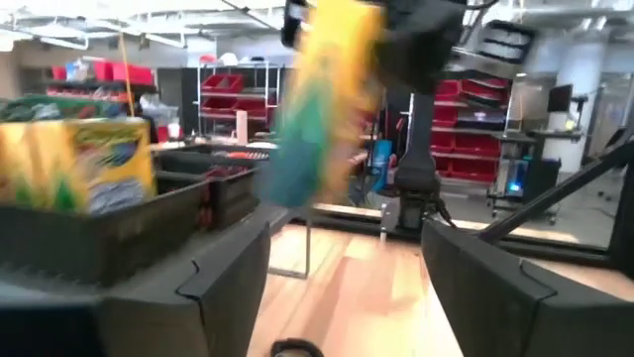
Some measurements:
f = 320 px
### Camera distance of the spot at pixel 127,341?
40 millimeters.

### Camera distance of the spot at pixel 64,103?
240 millimeters.

### Camera distance of the spot at pixel 422,104?
602 millimeters.

### Camera distance of the spot at pixel 479,67?
218 millimeters.

### Camera distance of the spot at pixel 416,42?
184 millimeters.

